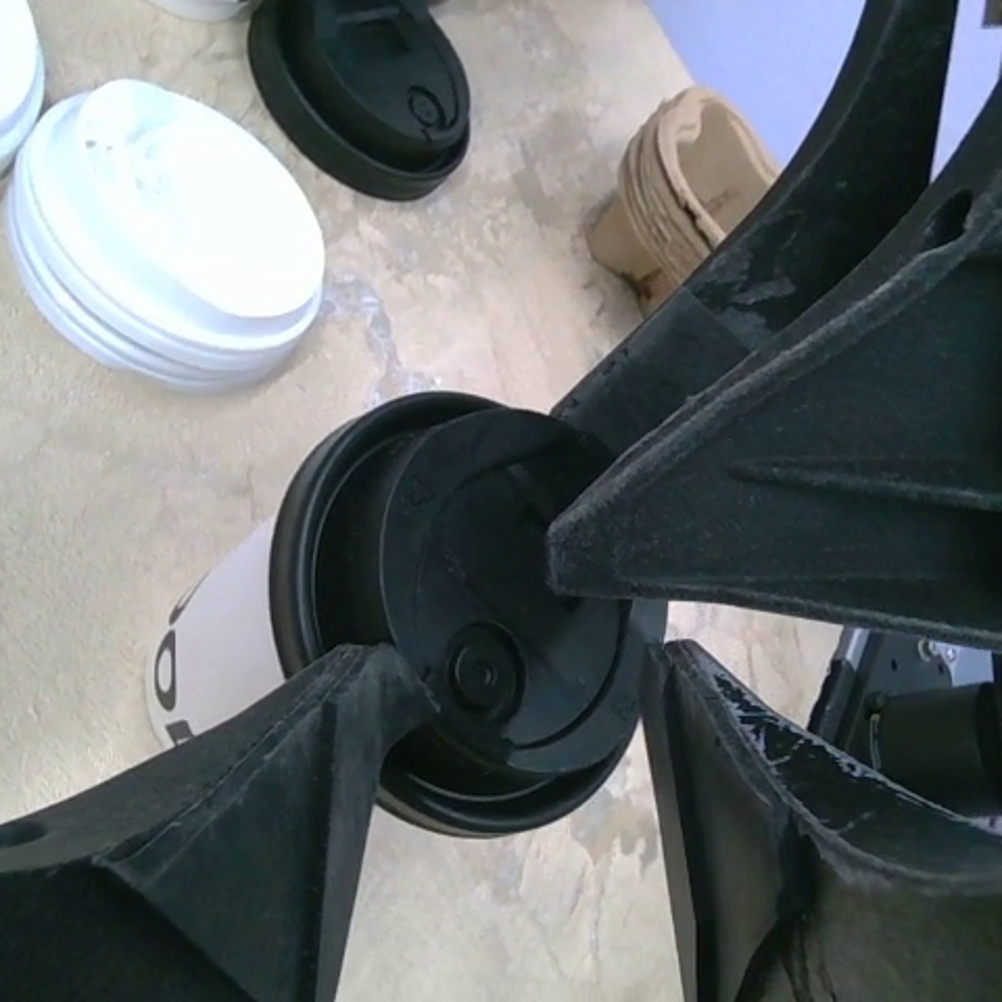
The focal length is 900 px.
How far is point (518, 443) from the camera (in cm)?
17.6
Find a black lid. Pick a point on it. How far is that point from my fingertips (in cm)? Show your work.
Where the fingertips would meet: pixel (517, 661), depth ≈ 14.8 cm
Black lid: pixel (358, 67), depth ≈ 31.7 cm
Forward = object depth - fingertip depth = 31.7 - 14.8 = 16.9 cm
Right of the fingertips ≈ -6.6 cm
Down from the fingertips ≈ -18.2 cm
Straight-line distance = √(forward² + right² + down²) = √(16.9² + (-6.6)² + (-18.2)²) = 25.7 cm
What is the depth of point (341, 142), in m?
0.32
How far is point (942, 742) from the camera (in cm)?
41.1
